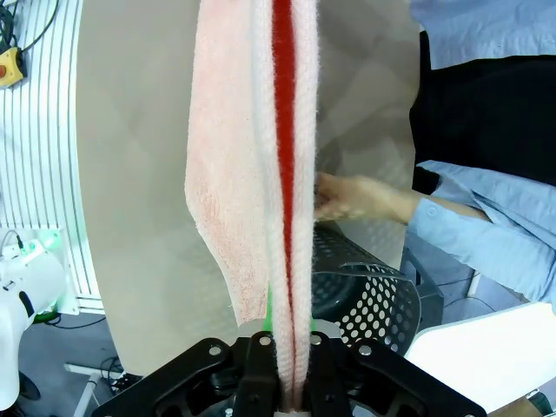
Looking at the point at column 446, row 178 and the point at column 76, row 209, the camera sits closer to the point at column 446, row 178.
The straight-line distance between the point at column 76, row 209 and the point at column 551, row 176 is 86.1 centimeters.
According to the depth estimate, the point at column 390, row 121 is 50.4 centimeters from the camera.
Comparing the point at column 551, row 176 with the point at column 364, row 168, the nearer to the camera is the point at column 551, row 176.
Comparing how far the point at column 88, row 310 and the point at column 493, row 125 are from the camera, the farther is the point at column 88, row 310.
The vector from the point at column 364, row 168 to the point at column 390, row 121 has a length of 9.5 centimeters.
